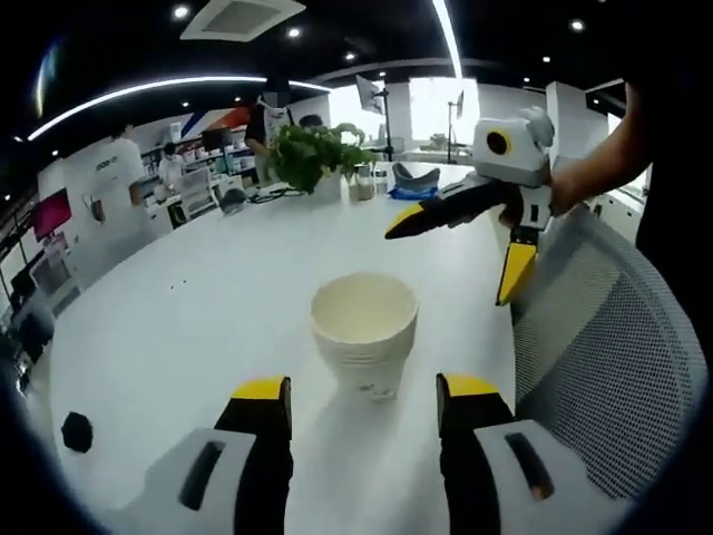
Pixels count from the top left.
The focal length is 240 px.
**Question:** Is the white desk at (x=168, y=323) or the surface at (x=407, y=412) the nearer one?
**Answer:** The surface at (x=407, y=412)

**Question:** depth of the paper cups at (x=364, y=348)
**Answer:** ~12.9 centimetres

**Question:** How far is the paper cups at (x=364, y=348) to the white desk at (x=168, y=323)?
**Answer:** ~38.3 centimetres

**Question:** What's the z-distance of the surface at (x=484, y=284) from the camera?
**Answer:** ~34.4 centimetres

**Question:** How far is the surface at (x=406, y=353) from where the picture was taken?
**Answer:** ~15.2 centimetres

**Question:** I'm wondering how far the surface at (x=287, y=178) is from the surface at (x=240, y=119).
**Answer:** ~575.3 centimetres

**Question:** Measure the straight-line distance from the surface at (x=407, y=412) to the surface at (x=350, y=108).
**Answer:** ~608.7 centimetres

**Question:** Figure out whether the surface at (x=530, y=172) or the surface at (x=240, y=119) is nearer the camera.
**Answer:** The surface at (x=530, y=172)

